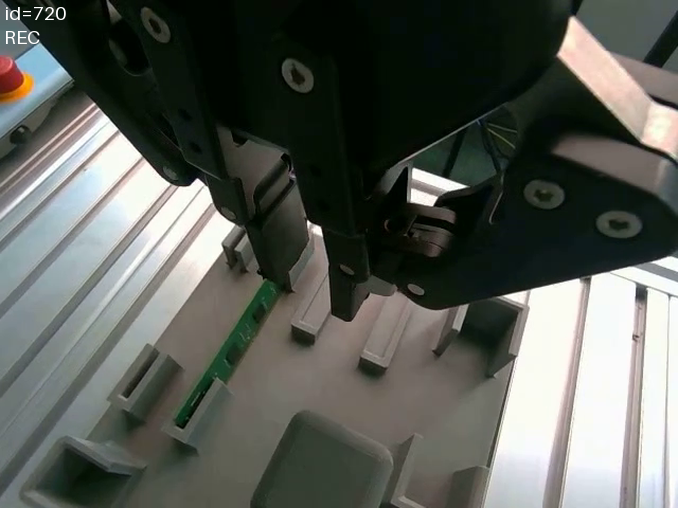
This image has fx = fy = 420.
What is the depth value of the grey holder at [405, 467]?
~19.5 centimeters.
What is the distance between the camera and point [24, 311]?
~27.5 centimeters.
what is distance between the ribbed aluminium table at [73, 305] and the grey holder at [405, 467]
~23.5 centimeters.
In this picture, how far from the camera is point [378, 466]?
~10.6 centimeters.
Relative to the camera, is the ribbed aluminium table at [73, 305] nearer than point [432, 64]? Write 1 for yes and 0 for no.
0
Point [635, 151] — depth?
~6.5 centimeters.
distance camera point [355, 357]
~26.1 centimeters.
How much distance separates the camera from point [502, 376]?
~25.9 centimeters.
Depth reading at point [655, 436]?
~24.9 centimeters.
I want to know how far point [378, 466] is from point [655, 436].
~23.6 centimeters.
